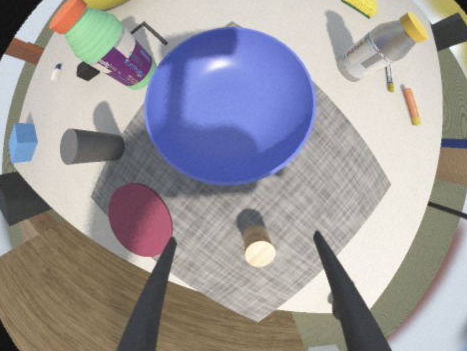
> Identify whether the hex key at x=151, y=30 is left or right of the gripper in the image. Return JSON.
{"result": "left"}
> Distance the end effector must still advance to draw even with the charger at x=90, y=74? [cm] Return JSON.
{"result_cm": 13.5}
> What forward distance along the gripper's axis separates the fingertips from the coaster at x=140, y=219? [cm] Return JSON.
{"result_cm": 5.8}
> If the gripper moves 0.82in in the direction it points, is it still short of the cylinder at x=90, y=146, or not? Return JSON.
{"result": true}
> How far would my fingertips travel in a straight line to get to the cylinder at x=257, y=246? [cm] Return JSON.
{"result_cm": 4.4}
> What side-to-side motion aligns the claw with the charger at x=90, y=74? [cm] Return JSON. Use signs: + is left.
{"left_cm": 21.8}
